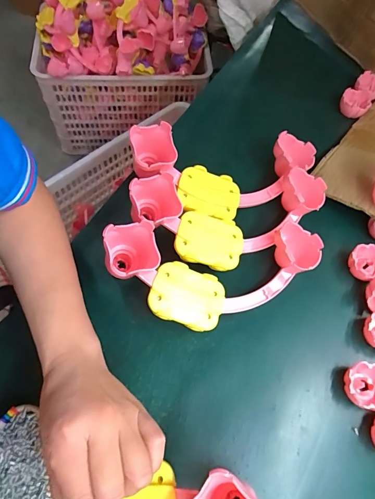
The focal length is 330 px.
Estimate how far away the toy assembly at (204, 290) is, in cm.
38.1
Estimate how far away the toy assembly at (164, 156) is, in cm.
43.5
